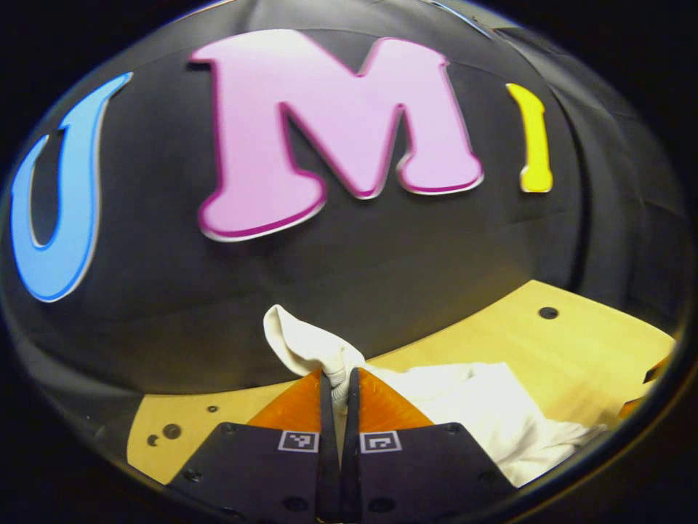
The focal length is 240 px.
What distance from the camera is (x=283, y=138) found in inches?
6.96

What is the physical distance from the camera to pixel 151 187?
0.493 ft

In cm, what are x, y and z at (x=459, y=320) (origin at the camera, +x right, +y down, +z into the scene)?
(22.2, 13.2, 41.7)

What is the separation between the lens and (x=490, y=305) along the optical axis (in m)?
0.45

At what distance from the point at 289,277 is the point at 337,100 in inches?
8.53

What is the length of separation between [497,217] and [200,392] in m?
0.63

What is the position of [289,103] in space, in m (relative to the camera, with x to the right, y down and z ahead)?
(-0.054, -0.169, 0.165)

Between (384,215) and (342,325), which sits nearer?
(384,215)

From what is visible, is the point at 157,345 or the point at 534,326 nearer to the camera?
the point at 157,345

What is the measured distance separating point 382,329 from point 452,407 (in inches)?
6.90

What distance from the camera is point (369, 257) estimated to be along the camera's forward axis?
26.3cm

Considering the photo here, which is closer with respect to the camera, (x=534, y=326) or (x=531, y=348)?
(x=531, y=348)

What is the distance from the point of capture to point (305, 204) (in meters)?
0.21

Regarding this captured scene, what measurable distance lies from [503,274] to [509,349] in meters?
0.17

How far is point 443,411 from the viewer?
0.775 feet

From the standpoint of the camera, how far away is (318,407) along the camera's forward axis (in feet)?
0.27

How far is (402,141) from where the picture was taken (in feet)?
0.71
